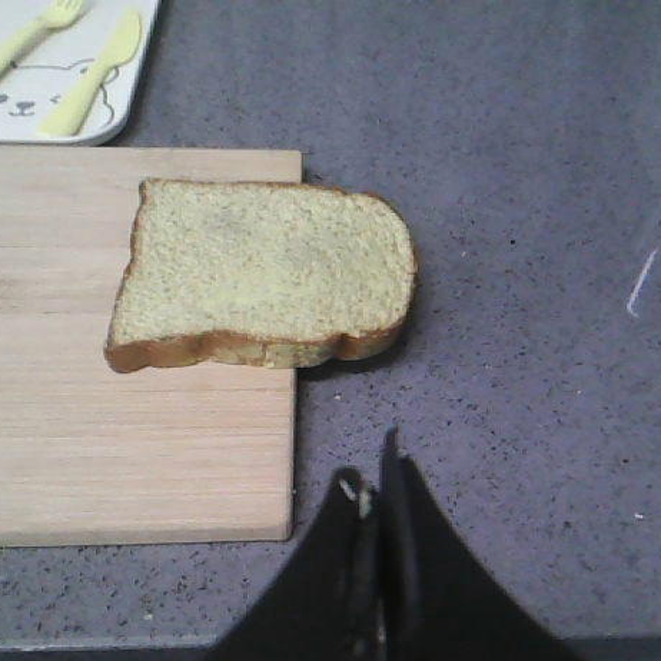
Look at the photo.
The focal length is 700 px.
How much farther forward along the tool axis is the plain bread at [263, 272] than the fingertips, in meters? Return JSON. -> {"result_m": 0.230}
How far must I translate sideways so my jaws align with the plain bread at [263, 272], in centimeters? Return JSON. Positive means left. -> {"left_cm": 5.3}
